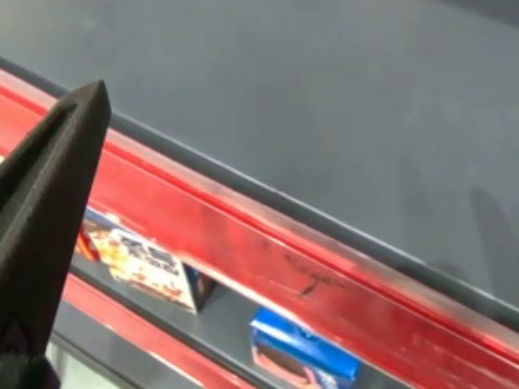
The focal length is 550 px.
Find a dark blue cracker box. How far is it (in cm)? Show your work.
Position in the image: (294, 353)
Endpoints: (252, 331), (351, 386)
Apparent span = √((351 - 252)² + (386 - 331)²) = 113 px
True span ≈ 9.9 cm
Depth = focal length × true span / apparent span = 550 × 9.9 / 113 = 48.2 cm
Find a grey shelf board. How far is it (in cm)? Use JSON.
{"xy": [324, 34], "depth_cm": 29.7}
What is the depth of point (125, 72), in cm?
27.5
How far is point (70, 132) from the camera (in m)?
0.101
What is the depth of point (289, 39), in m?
0.294
